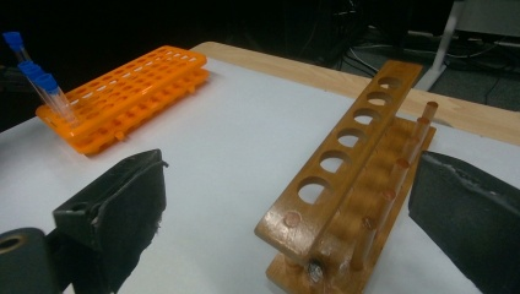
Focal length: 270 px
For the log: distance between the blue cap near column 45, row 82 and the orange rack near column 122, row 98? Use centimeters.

Straight line: 9.7 centimeters.

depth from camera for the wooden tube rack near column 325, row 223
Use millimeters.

Roughly 158 millimeters.

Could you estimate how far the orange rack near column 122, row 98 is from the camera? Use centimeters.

About 38.4 centimeters from the camera.

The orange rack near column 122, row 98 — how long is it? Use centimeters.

It's about 23.2 centimeters long.

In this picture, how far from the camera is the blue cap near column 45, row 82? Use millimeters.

About 296 millimeters from the camera.

